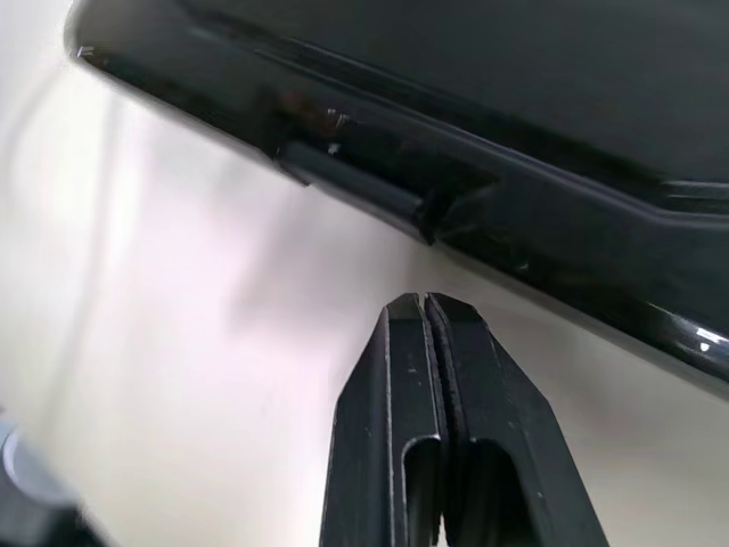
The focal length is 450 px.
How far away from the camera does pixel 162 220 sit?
151mm

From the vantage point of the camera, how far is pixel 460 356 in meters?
0.07

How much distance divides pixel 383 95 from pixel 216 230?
0.08 m

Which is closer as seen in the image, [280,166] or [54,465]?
[280,166]

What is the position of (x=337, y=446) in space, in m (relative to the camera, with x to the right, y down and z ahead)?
(-0.003, 0.023, 0.059)

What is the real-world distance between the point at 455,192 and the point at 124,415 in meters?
0.13

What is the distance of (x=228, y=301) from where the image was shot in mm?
137

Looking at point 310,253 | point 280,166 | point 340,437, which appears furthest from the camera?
point 310,253

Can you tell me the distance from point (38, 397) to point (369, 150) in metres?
0.16

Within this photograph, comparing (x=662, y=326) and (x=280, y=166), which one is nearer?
(x=662, y=326)

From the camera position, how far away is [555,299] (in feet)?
0.23

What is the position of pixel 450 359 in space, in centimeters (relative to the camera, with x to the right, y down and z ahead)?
(1.4, 1.3, 6.7)

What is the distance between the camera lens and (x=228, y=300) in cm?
13.7

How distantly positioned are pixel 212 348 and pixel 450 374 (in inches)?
3.64

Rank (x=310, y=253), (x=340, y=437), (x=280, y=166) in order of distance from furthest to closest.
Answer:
(x=310, y=253)
(x=280, y=166)
(x=340, y=437)

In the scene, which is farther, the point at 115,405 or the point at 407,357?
the point at 115,405

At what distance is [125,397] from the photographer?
14.6 cm

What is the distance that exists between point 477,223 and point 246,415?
93 mm

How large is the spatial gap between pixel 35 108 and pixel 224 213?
0.352 feet

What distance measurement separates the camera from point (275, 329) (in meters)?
0.13

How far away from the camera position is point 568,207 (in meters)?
0.07

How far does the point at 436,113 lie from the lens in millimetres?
75

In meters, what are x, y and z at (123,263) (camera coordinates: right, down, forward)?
(-0.081, -0.003, 0.154)
